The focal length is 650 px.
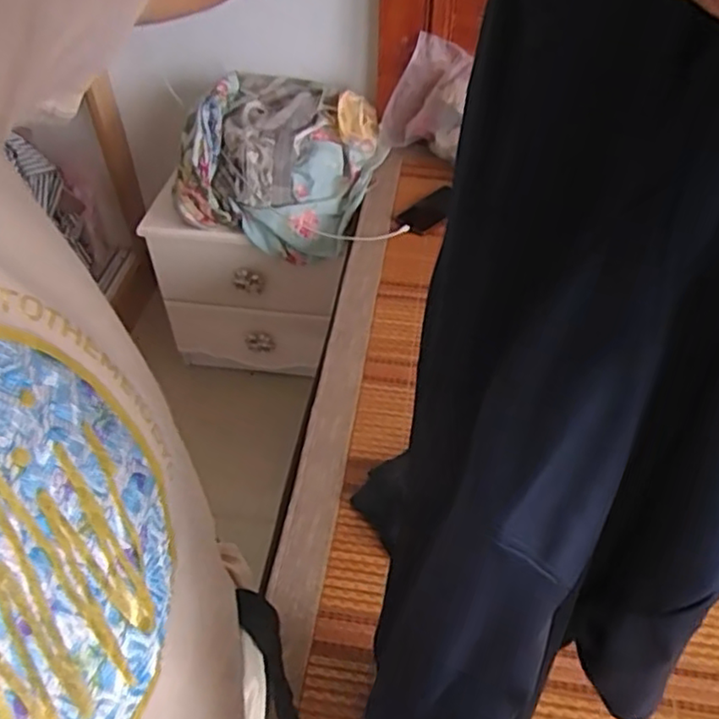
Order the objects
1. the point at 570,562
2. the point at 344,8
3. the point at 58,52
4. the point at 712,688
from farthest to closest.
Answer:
the point at 344,8, the point at 712,688, the point at 58,52, the point at 570,562

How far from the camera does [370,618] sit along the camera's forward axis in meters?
0.757

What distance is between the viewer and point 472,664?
253 mm

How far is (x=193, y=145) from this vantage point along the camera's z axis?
4.509 ft

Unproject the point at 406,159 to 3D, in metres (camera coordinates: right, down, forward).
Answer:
(0.107, -0.455, 1.476)

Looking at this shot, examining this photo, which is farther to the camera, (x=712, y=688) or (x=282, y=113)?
(x=282, y=113)

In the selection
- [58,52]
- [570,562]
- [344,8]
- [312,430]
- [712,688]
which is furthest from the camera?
[344,8]

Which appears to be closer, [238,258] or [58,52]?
[58,52]

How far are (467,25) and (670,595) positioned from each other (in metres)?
1.372

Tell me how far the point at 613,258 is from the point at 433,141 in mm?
1325

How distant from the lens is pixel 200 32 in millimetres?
1421

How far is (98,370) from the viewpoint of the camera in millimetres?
246

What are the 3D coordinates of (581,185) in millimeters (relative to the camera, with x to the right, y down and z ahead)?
(64, -50, 188)

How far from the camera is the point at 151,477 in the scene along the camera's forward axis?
0.260 meters

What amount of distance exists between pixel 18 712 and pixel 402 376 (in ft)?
2.822

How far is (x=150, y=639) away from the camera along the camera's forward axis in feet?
0.813

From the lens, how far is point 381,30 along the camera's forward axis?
141.3 cm

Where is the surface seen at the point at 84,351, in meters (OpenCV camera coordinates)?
(-0.102, -0.003, 0.241)

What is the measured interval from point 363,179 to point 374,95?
252mm

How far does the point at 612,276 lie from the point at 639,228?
0.054 ft

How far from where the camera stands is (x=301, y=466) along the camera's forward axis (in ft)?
2.947

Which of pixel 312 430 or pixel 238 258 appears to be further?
pixel 238 258

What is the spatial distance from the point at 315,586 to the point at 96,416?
60.5 cm
